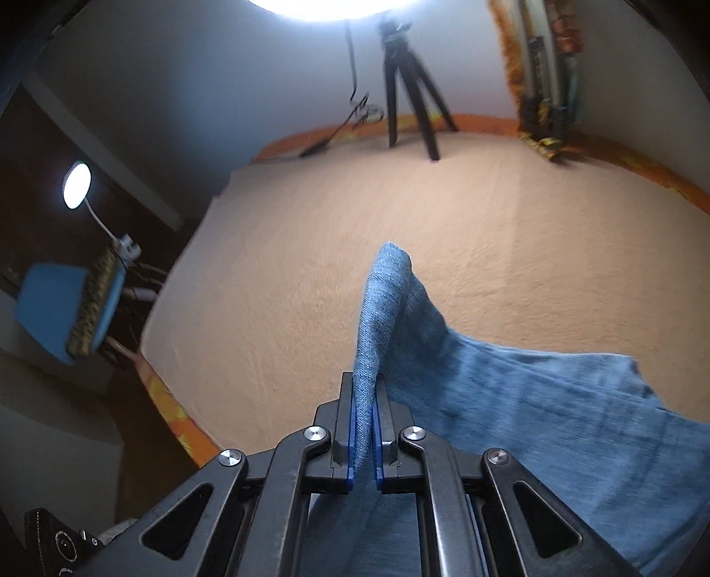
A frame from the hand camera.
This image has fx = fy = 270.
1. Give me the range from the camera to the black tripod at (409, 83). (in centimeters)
26.2 centimeters
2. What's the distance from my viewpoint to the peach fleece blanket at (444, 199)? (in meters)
0.286 meters
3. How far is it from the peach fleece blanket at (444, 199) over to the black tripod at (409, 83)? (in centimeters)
17.1 centimeters
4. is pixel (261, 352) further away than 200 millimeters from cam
yes
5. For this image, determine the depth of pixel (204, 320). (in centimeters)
37.2 centimeters
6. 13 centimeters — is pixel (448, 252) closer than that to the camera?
no
